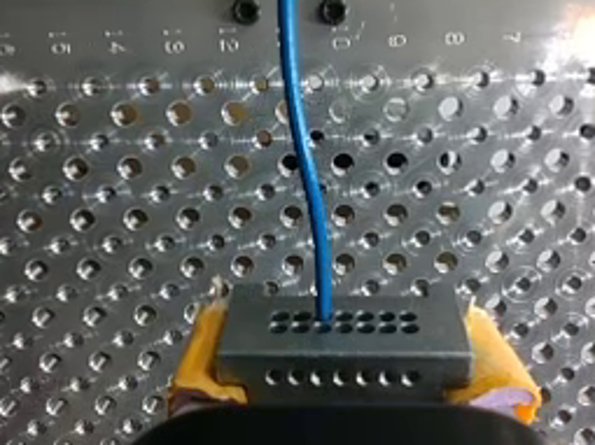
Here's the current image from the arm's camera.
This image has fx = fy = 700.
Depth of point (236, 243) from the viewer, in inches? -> 10.8 inches.
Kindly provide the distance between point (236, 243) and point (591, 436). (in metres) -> 0.173 metres.
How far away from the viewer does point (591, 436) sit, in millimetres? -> 295 millimetres.
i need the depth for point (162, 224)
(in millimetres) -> 274 millimetres.
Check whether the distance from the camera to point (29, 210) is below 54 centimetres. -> Yes.
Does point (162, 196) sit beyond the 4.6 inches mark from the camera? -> Yes.
